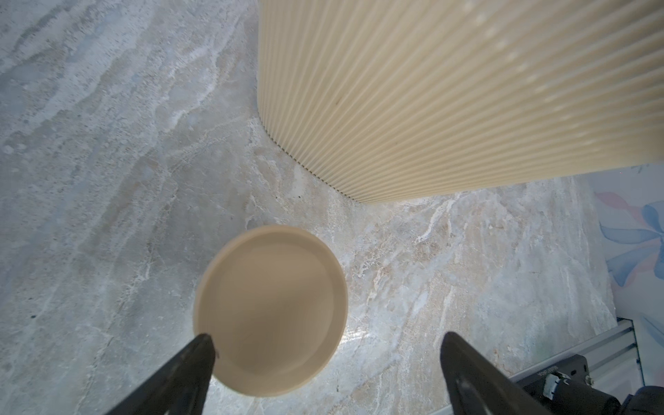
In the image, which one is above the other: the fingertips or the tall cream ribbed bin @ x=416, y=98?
The tall cream ribbed bin @ x=416, y=98 appears above the fingertips in the image.

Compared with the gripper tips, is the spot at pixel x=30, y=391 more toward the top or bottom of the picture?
The spot at pixel x=30, y=391 is closer to the bottom edge than the gripper tips.

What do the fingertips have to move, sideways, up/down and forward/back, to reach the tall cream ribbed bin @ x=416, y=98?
4.1 centimeters to the right, 8.3 centimeters up and 5.6 centimeters forward in the gripper frame.

